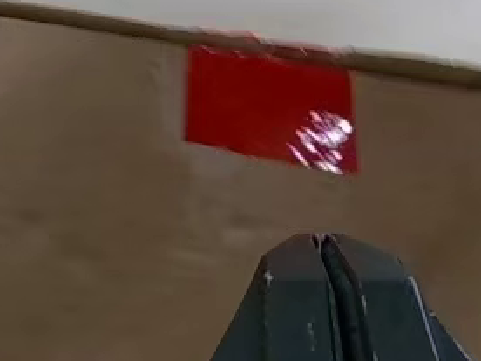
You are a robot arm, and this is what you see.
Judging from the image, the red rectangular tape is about 4.0 cm long.
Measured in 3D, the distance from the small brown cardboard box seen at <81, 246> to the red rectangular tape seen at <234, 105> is 4.9 cm.
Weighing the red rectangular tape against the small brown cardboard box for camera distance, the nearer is the small brown cardboard box.
